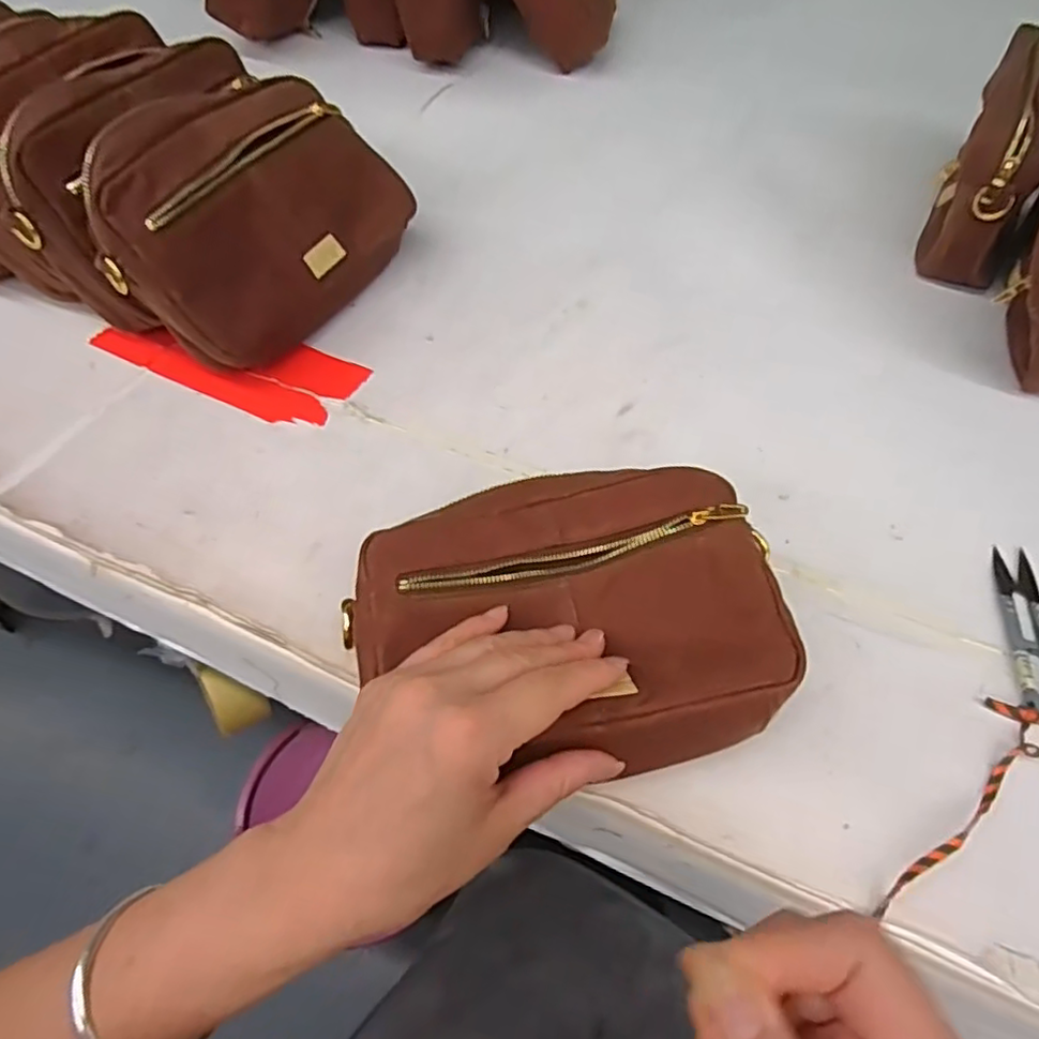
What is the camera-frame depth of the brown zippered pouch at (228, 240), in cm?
44.7
